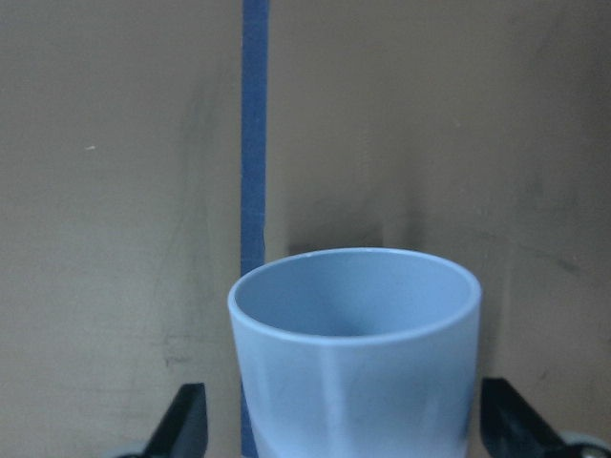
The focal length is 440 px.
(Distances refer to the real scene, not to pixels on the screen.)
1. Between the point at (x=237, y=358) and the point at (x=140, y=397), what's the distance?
~4.7 centimeters
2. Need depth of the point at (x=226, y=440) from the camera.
Close to 19.5 centimeters.
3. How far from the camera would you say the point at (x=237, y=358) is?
18.9 centimeters from the camera.
